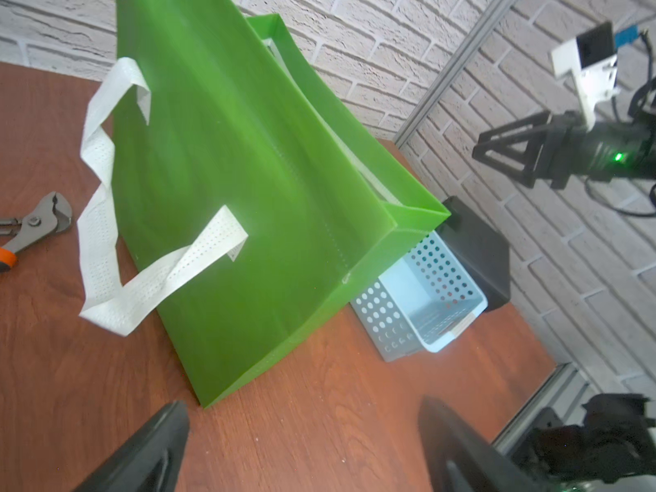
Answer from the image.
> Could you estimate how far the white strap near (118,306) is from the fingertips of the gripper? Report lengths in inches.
I'd put it at 4.4 inches.
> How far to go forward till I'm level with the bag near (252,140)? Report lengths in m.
About 0.072 meters.
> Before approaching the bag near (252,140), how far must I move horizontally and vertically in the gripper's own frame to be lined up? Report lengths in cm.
You'd move 2.4 centimeters left and 7.4 centimeters up.
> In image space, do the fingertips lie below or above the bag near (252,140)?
The fingertips appear below the bag near (252,140) in the camera image.
